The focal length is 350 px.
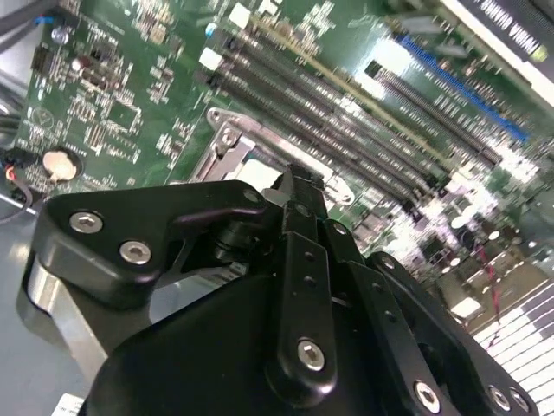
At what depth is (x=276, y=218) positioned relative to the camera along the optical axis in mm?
116

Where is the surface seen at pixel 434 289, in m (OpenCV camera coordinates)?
(0.114, 0.059, 0.243)

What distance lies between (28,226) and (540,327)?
32.0 cm

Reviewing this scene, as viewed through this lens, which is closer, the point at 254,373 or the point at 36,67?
the point at 254,373

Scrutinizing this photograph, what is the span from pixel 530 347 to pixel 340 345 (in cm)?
20.4

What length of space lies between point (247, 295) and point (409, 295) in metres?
0.054

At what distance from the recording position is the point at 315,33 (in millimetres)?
170

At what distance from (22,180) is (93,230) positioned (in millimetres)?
184

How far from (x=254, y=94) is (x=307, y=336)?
0.482 ft

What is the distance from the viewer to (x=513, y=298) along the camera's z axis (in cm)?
21.0

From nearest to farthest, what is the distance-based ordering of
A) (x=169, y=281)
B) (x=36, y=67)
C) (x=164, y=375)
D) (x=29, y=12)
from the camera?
1. (x=164, y=375)
2. (x=169, y=281)
3. (x=29, y=12)
4. (x=36, y=67)

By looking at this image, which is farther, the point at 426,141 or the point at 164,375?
the point at 426,141

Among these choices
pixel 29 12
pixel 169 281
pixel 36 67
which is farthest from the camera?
pixel 36 67

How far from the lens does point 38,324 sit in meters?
0.076

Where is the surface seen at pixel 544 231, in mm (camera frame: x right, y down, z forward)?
(164, 15, 206)

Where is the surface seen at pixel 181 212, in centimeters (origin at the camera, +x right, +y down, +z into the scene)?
(-2.4, 0.2, 8.7)

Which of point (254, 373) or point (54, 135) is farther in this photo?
point (54, 135)

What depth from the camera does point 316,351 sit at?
2.53 inches

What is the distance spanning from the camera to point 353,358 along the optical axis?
7.5cm

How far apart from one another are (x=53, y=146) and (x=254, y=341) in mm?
202

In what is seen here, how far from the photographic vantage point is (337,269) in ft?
0.339

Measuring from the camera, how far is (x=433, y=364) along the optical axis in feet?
0.298

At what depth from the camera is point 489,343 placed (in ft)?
0.701
